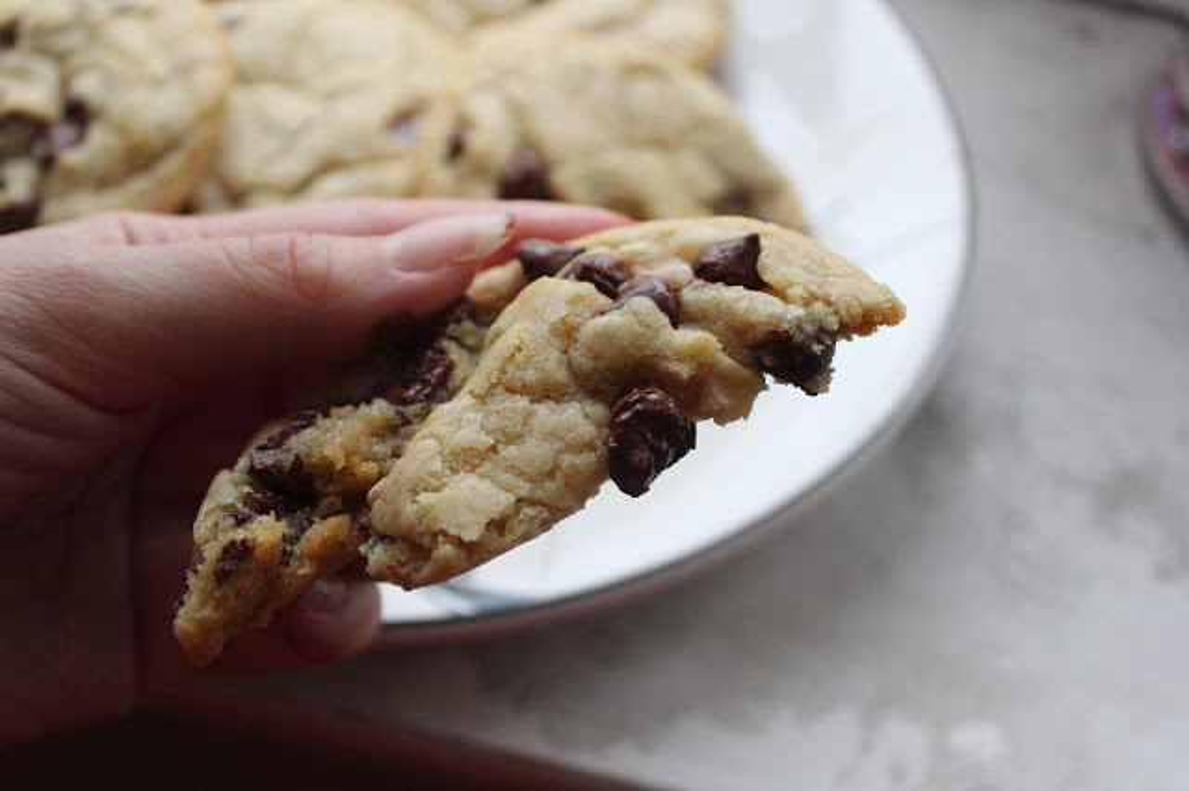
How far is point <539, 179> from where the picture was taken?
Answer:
26.1cm
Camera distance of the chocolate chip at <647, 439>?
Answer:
15.8cm
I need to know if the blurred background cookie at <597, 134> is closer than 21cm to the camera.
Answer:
no
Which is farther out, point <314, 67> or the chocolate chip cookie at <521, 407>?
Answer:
point <314, 67>
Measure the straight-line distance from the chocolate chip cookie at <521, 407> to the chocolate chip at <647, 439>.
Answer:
1.4cm
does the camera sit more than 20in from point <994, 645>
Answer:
no
